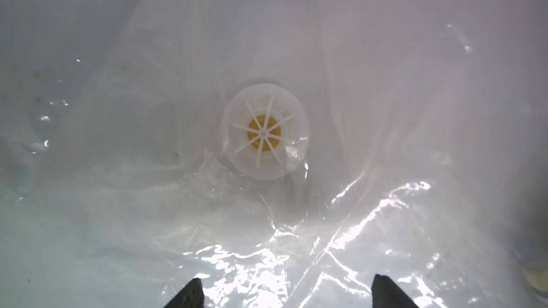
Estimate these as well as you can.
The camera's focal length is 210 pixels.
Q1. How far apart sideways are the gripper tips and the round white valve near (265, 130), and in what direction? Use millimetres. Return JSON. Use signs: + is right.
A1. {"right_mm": -17}

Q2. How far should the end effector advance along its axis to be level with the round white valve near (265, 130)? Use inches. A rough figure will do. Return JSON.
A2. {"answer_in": 3}

